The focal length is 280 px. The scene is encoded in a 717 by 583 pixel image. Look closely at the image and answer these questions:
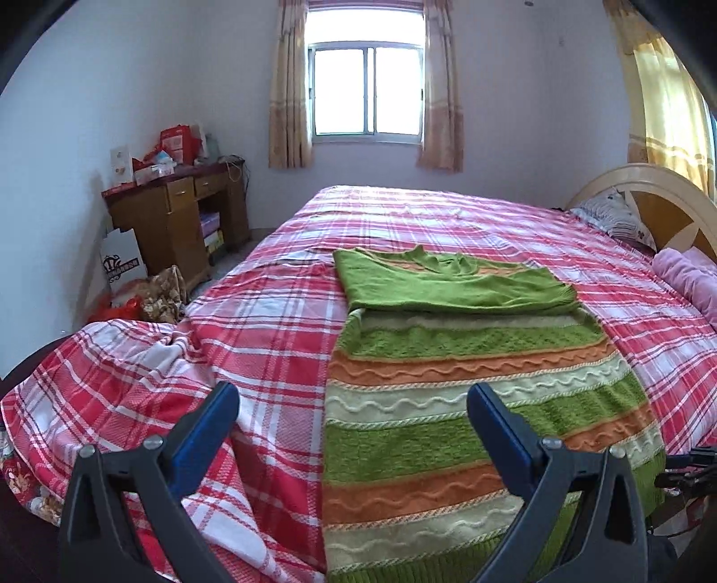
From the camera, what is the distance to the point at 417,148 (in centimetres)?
187.1

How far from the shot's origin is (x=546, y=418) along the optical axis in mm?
180

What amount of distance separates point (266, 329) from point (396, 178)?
6.685ft

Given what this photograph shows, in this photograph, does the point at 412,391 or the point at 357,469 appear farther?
the point at 412,391

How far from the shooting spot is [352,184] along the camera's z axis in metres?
2.032

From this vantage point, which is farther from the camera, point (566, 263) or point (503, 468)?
point (566, 263)

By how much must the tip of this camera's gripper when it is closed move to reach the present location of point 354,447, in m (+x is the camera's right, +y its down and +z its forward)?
(0.003, 0.071, 0.056)

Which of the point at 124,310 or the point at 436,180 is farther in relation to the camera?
the point at 436,180

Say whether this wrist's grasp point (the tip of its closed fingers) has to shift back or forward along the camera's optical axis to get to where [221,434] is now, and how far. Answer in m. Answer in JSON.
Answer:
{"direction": "back", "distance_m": 0.044}

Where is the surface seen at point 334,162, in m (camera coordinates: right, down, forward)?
(-0.126, -1.114, 1.950)

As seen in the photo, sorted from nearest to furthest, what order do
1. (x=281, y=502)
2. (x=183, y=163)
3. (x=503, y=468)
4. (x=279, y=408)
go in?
(x=503, y=468) < (x=281, y=502) < (x=279, y=408) < (x=183, y=163)

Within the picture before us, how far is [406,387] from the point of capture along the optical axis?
22.8 cm

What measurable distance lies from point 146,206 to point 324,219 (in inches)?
45.59

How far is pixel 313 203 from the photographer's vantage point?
986 mm

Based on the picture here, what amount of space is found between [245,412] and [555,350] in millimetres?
330

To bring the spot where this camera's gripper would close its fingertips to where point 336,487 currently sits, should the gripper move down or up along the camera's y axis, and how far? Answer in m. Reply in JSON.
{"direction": "down", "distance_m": 0.093}

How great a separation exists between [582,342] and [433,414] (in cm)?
23.9

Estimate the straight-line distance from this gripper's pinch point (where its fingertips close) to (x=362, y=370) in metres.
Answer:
0.118

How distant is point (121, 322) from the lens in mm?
287

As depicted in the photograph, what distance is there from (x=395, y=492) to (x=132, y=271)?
170.7 cm

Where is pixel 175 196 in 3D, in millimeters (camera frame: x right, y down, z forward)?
(-948, -589, 1194)

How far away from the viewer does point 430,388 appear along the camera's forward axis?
22.7 cm

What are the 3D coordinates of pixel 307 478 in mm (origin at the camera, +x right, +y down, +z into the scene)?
(-32, 128, 174)

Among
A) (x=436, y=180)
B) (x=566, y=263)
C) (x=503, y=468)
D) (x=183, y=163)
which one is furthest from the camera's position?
(x=436, y=180)

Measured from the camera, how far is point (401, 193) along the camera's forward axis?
3.892 ft

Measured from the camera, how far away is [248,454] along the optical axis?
0.581 feet

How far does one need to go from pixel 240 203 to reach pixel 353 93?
127.4 cm
